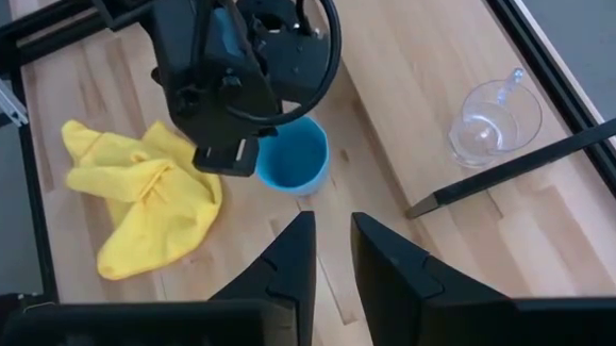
Query: distance from the surface at (461, 283) to the surface at (200, 92)? A rough figure will do. Say it as you would aloud.
Result: One hundred eighty-one millimetres.
Query: Quick sanity check: the surface at (360, 114) more than 1000 millimetres out from the camera? Answer yes or no.
Result: No.
Query: depth of the surface at (461, 283)
A rough figure will do. Say it as you would aloud.
Result: Sixty-six millimetres.
Query: Report the depth value at the surface at (553, 111). A rough figure will do. Say it as you would aloud.
Result: Four hundred thirty-eight millimetres.
